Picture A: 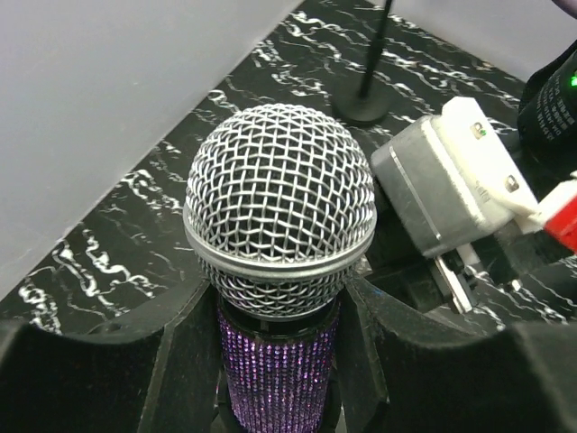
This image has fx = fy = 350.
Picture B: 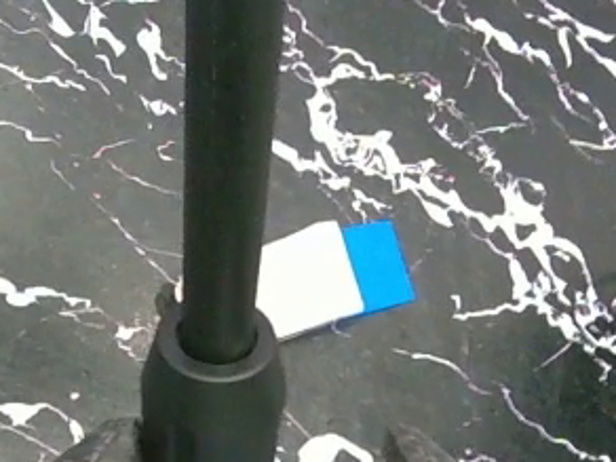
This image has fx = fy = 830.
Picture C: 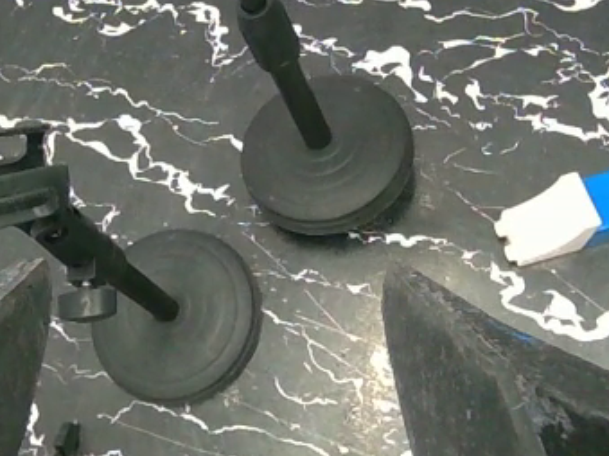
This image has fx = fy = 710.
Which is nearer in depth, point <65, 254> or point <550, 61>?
point <65, 254>
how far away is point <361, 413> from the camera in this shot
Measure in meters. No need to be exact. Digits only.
0.43
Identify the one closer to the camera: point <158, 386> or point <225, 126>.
point <158, 386>
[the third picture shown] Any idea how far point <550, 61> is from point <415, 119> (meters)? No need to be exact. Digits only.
0.10
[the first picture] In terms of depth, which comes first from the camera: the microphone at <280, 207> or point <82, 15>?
microphone at <280, 207>
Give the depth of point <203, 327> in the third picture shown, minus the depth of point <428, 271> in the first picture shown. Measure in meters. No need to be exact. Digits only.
0.28
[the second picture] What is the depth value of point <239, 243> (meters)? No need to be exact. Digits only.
0.11
